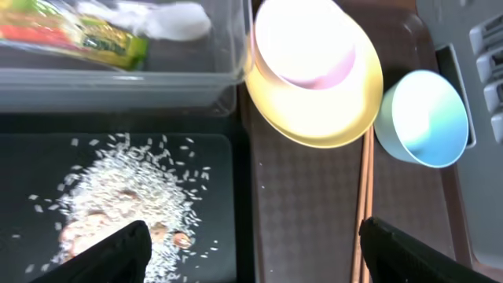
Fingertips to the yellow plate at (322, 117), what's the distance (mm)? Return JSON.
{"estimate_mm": 241}
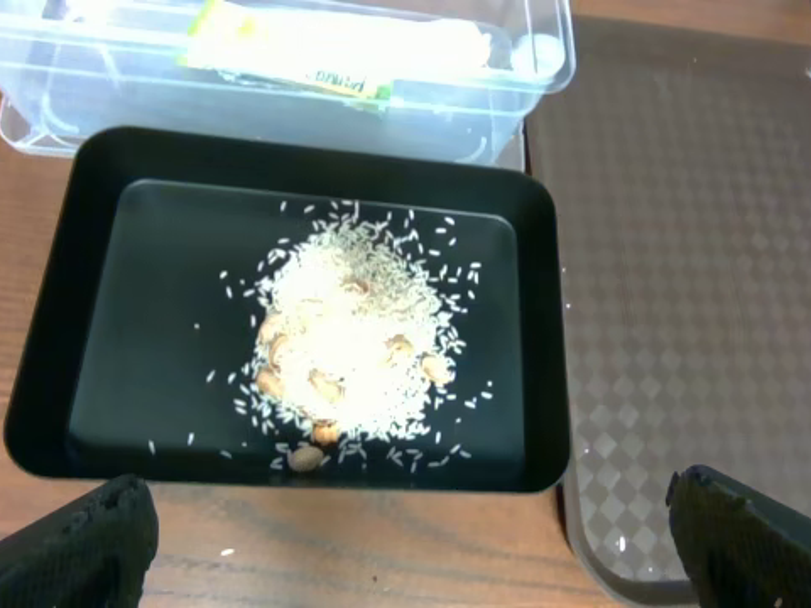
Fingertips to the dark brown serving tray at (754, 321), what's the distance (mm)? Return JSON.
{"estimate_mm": 363}
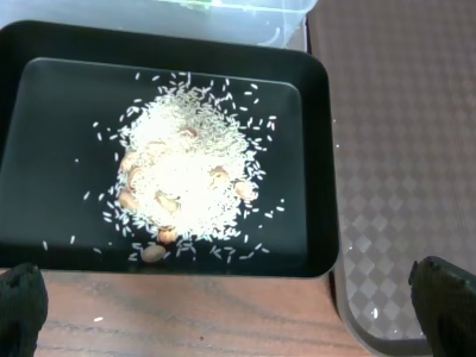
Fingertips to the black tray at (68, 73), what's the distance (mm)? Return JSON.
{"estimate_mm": 289}
